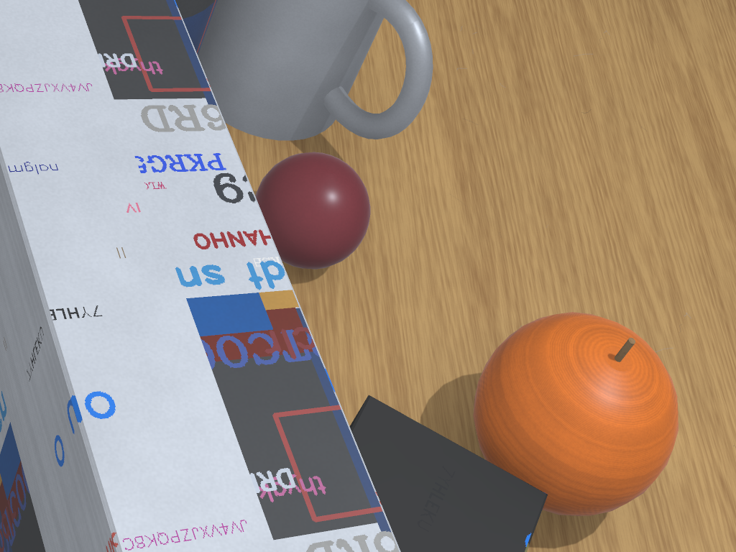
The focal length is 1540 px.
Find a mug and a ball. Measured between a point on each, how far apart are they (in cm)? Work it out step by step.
Mug: at (309, 65), depth ≈ 58.6 cm
Ball: at (314, 209), depth ≈ 54.4 cm
Difference across the image ≈ 5.6 cm
Depth difference = 58.6 - 54.4 = 4.2 cm
Total distance = √(difference across the image² + depth difference²) = √(5.6² + 4.2²) = 7.0 cm
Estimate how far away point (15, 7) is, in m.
0.375
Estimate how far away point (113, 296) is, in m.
0.329
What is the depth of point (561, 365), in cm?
50.4
